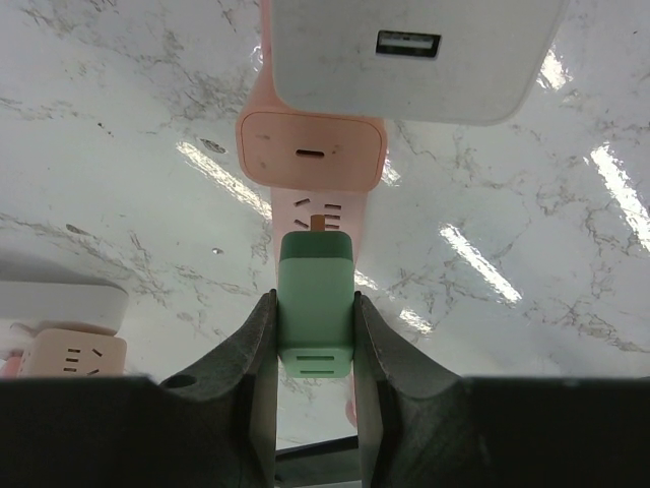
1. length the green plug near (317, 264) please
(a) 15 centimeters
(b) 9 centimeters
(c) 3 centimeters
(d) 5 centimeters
(d)
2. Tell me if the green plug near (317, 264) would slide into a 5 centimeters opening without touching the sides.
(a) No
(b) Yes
(b)
